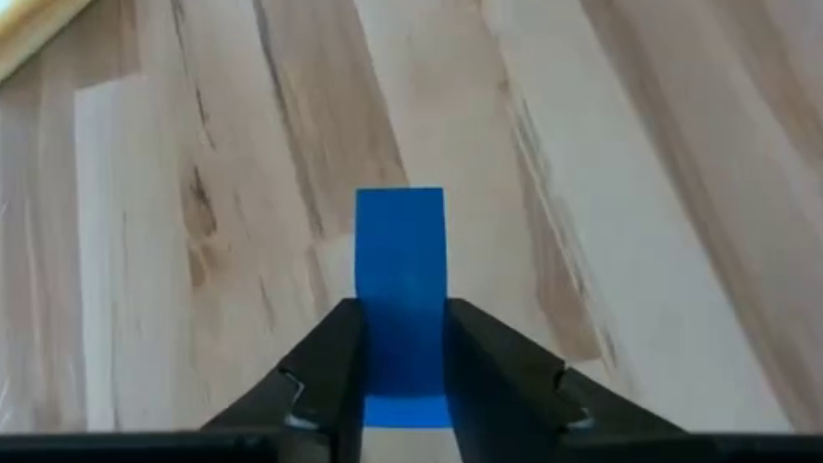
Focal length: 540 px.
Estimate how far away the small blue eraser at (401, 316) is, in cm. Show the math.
Actual size ≈ 4.7 cm
Edges: (398, 189), (405, 427)
Size in pixels = √((405 - 398)² + (427 - 189)²) = 238 px
Depth = focal length × actual size / size in pixels = 540 × 4.7 / 238 = 10.7 cm
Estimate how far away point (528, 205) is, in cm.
19.5
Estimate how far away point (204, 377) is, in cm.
19.2
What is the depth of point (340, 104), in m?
0.221
